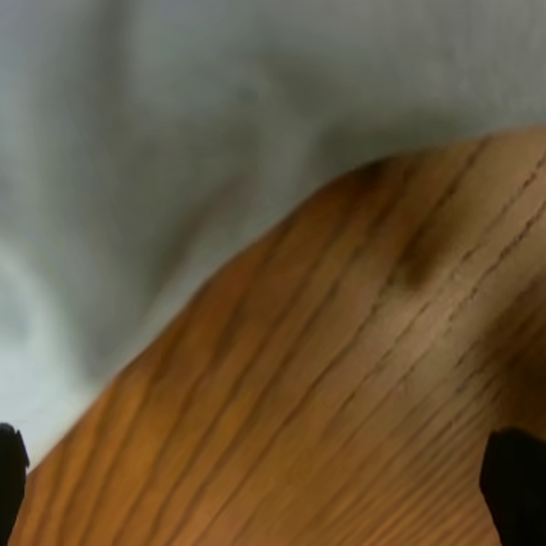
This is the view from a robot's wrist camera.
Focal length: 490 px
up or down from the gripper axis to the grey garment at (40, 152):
up
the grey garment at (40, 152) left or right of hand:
left
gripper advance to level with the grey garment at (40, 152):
4.8 cm
